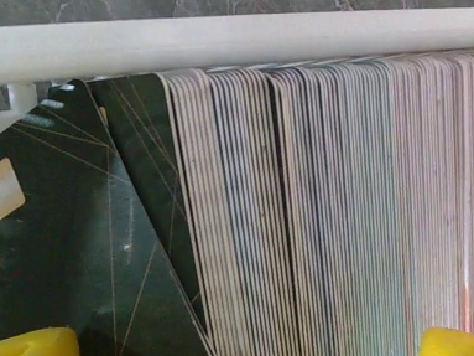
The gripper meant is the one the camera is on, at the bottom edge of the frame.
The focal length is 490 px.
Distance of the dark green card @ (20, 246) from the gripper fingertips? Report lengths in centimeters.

~4.7 cm

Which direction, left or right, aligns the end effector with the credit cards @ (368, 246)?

Right

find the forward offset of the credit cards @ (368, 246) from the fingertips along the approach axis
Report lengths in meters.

~0.008 m

